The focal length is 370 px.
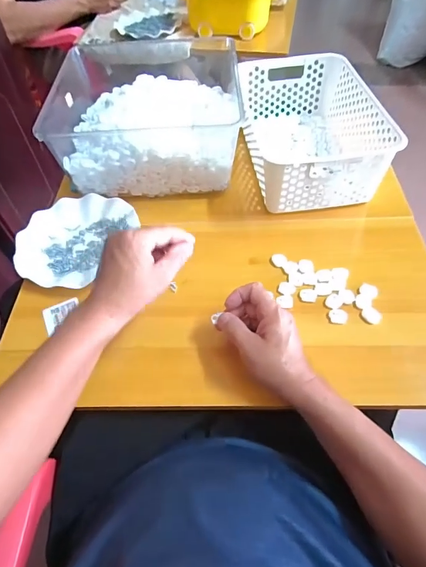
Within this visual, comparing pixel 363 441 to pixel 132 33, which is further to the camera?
pixel 132 33

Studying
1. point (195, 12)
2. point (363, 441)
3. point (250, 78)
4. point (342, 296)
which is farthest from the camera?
point (195, 12)

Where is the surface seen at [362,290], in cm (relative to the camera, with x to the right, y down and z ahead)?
(20.3, 1.0, 50.4)

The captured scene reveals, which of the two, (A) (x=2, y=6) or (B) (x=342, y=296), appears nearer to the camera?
(B) (x=342, y=296)

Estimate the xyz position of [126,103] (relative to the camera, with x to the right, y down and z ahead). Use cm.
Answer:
(-14.4, -29.9, 61.5)

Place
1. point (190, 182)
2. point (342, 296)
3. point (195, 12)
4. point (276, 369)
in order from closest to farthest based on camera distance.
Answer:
point (276, 369) < point (342, 296) < point (190, 182) < point (195, 12)

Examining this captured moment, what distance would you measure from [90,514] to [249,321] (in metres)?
0.29

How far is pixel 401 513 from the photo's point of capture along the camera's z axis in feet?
1.04

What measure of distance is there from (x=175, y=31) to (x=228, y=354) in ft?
3.14

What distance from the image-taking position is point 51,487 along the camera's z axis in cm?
42.6

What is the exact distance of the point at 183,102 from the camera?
2.007ft

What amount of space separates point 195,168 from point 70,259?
0.24 metres

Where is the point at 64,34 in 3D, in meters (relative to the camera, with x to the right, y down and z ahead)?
(-0.446, -0.747, 1.110)

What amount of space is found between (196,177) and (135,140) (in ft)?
0.36

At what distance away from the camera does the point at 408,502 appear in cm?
31.6

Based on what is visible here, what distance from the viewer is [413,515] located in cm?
31.1

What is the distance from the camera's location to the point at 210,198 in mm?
622

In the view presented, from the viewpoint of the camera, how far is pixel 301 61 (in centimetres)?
68.2

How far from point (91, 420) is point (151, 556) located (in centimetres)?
20.0

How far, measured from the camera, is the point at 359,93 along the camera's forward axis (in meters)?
0.62

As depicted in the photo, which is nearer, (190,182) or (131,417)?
(131,417)

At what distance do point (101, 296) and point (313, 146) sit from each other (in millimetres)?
521

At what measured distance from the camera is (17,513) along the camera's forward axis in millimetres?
371
